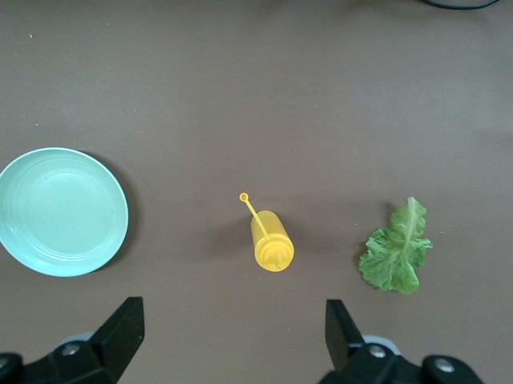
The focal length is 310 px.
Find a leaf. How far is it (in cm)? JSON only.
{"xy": [397, 252], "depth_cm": 50.9}
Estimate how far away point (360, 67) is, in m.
0.482
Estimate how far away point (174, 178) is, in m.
0.490
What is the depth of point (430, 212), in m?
0.526
